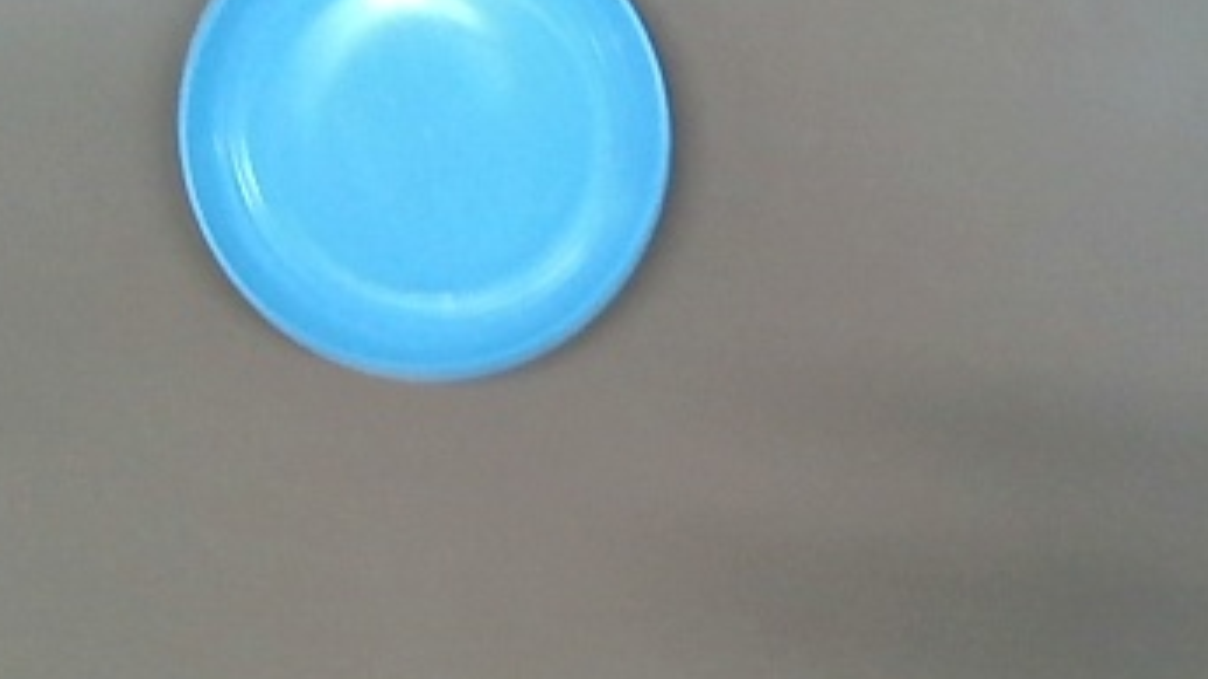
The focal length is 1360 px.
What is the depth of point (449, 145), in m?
0.561
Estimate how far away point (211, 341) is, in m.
0.586
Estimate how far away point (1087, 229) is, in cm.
57.3
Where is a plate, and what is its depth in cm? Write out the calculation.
Pixel: (428, 120)
Edges: (180, 133), (670, 133)
Span in the image = 670 − 180 = 490 px
True span ≈ 19.9 cm
Distance = focal length × true span / span in the image = 1360 × 19.9 / 490 = 55.2 cm
